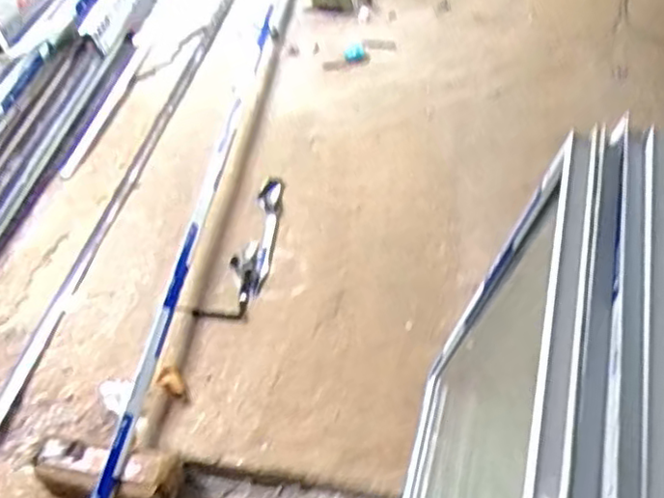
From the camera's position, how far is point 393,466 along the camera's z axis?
1433 mm

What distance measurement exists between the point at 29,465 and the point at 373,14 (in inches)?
73.01

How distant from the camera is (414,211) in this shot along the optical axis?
1908 mm

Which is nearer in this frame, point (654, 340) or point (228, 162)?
point (654, 340)

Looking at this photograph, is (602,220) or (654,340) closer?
(654,340)

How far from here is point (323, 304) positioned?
171.9 centimetres

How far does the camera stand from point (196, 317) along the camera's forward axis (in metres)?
1.72

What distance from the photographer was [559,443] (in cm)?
64.2

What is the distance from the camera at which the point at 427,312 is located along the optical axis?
1669 millimetres

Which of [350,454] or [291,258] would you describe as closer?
[350,454]

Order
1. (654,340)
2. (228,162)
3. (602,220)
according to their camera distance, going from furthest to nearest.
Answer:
(228,162), (602,220), (654,340)

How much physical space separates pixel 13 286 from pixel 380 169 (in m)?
1.03

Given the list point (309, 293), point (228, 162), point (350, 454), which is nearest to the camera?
point (350, 454)

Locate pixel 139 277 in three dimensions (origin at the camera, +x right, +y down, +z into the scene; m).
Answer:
(-0.491, 0.076, 1.823)

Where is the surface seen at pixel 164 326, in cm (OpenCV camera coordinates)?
(-40.2, 19.1, 170.2)

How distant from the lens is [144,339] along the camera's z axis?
5.568 feet

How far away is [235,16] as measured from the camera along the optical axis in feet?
8.08

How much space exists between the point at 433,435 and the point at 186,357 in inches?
24.14

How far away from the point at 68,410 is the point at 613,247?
51.60 inches

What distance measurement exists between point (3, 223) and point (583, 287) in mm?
1658

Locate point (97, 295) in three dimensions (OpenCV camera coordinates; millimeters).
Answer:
(-583, 121, 1792)

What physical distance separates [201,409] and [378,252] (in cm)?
60.7

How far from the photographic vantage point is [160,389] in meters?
1.60
